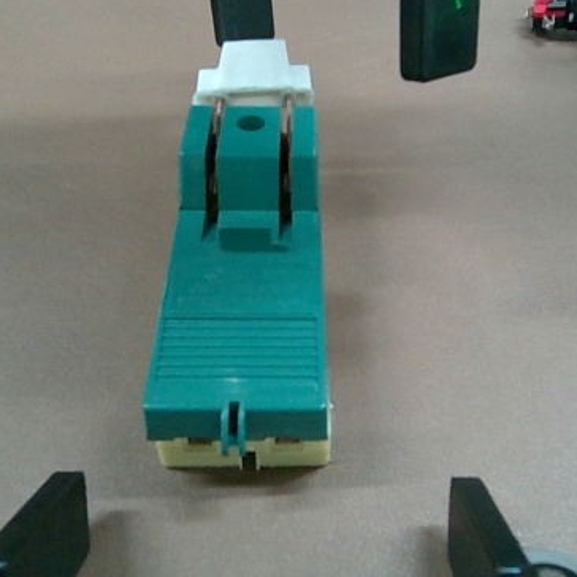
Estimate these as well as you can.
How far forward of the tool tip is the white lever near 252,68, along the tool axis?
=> 2.2 in
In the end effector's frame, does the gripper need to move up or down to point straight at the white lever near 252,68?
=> up
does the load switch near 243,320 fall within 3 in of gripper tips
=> yep
